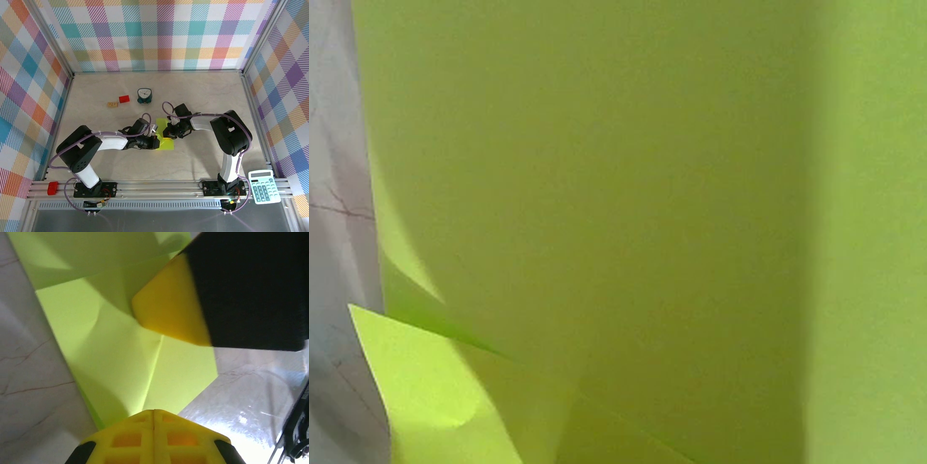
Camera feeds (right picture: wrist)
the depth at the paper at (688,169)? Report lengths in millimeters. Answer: ~63 millimetres
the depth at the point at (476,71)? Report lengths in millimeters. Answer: ~77 millimetres
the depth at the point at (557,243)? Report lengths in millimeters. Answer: ~76 millimetres
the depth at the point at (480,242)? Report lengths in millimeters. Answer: ~85 millimetres
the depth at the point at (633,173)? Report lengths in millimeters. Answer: ~67 millimetres
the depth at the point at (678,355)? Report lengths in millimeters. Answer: ~70 millimetres
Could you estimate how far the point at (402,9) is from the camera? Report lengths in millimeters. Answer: ~81 millimetres
